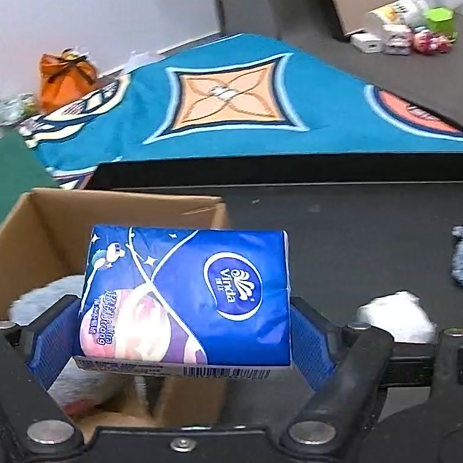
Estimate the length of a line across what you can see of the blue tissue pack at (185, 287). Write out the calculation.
Actual size ≈ 4.0 cm
Opposite edges: (183, 374), (187, 230)
Apparent size = √((187 − 183)² + (374 − 230)²) = 144 px
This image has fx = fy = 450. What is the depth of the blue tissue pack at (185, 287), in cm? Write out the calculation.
Distance from the camera = focal length × actual size ÷ apparent size = 450 × 4.0 ÷ 144 = 12.5 cm
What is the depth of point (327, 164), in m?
0.36
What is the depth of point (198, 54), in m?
0.63
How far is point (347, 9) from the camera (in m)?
0.64
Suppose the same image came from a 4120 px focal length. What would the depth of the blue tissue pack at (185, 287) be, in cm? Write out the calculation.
Distance from the camera = focal length × actual size ÷ apparent size = 4120 × 4.0 ÷ 144 = 114.4 cm
